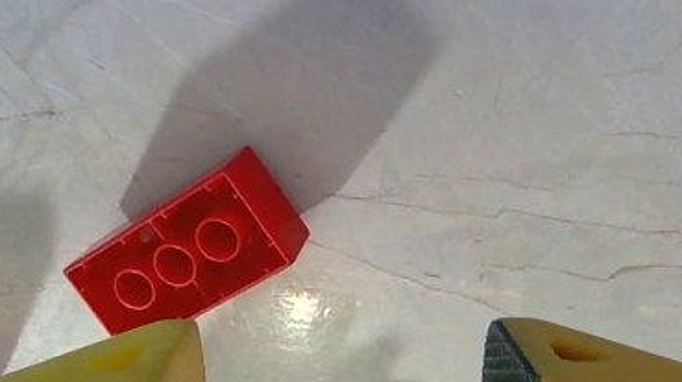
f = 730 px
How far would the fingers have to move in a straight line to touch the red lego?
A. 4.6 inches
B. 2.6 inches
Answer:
A. 4.6 inches
